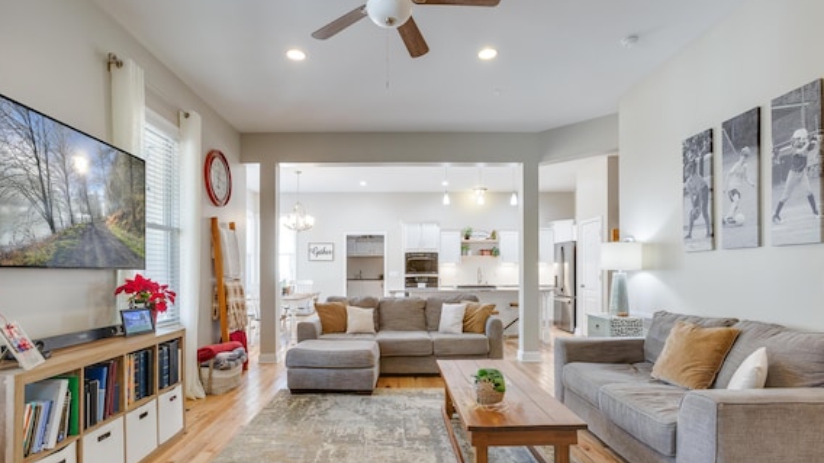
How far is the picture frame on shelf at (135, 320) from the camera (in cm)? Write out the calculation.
Edge pixels: (121, 322), (154, 322)
Real span ≈ 22.3 cm
Span in the image = 154 − 121 = 33 px
Focal length ≈ 450 px
Distance from the camera = focal length × real span / span in the image = 450 × 22.3 / 33 = 304.1 cm
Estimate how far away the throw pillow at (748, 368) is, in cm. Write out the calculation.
Edge pixels: (759, 347), (759, 389)
Real span ≈ 21.7 cm
Span in the image = 389 − 347 = 42 px
Distance from the camera = focal length × real span / span in the image = 450 × 21.7 / 42 = 232.5 cm
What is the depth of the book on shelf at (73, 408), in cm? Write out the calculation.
Edge pixels: (73, 374), (75, 434)
Real span ≈ 29.6 cm
Span in the image = √((75 − 73)² + (434 − 374)²) = 60 px
Distance from the camera = focal length × real span / span in the image = 450 × 29.6 / 60 = 222.0 cm
